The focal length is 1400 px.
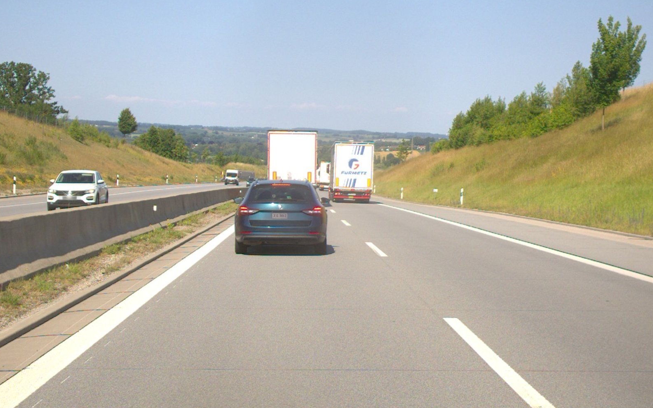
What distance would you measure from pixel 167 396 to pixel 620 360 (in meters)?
4.21

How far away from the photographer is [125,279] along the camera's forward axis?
2054 centimetres

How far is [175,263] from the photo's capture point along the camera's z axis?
955 inches

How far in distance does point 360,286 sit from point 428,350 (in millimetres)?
6833

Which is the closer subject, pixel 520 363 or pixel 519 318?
pixel 520 363

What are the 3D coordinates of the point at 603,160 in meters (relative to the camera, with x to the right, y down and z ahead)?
(13.55, -2.11, 68.70)

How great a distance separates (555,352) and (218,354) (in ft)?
9.62

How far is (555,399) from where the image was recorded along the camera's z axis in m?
9.76

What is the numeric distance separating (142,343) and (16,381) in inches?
93.5

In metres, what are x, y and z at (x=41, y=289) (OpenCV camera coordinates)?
(-3.52, 1.05, 17.32)

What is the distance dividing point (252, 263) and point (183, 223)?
13932 mm

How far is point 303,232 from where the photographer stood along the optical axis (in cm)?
2520

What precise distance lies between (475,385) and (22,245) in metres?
9.34

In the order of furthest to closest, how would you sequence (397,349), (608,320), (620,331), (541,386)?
(608,320) → (620,331) → (397,349) → (541,386)

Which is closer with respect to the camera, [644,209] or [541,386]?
[541,386]

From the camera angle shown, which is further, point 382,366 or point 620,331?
point 620,331

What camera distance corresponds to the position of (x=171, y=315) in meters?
15.3

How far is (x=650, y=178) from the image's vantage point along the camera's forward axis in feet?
181

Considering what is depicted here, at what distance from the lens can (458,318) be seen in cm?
1517

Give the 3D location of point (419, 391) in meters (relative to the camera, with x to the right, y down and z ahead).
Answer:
(0.67, 1.33, 10.05)

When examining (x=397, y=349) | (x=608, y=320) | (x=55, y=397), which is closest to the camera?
(x=55, y=397)

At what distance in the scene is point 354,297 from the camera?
17622mm

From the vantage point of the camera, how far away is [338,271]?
22667mm
